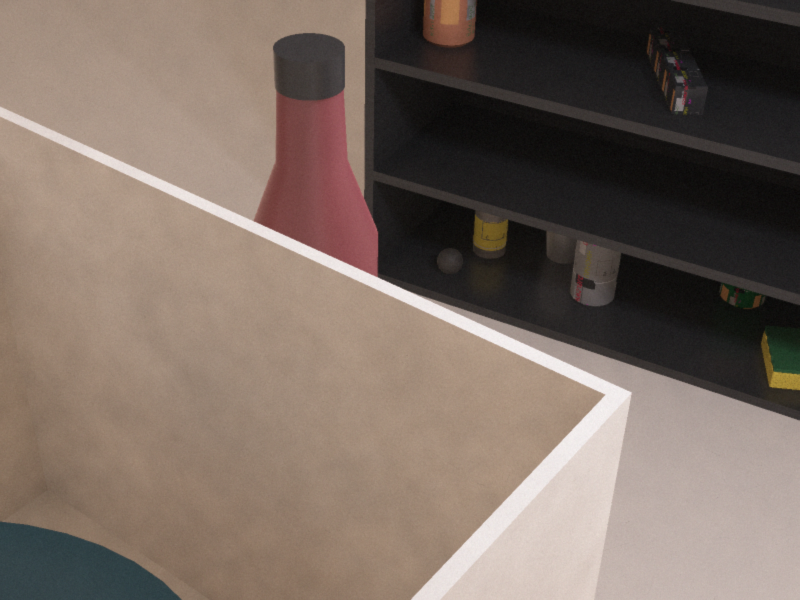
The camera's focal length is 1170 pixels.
Is the point at (532, 336) nearer to the camera than the point at (107, 392), or the other way round?
Answer:
the point at (107, 392)
Is the point at (390, 326) nearer to the camera than the point at (121, 510), or the other way round?
Answer:
the point at (390, 326)
Is the point at (726, 33) nearer to the camera than the point at (16, 246), or the other way round?
Answer:
the point at (16, 246)
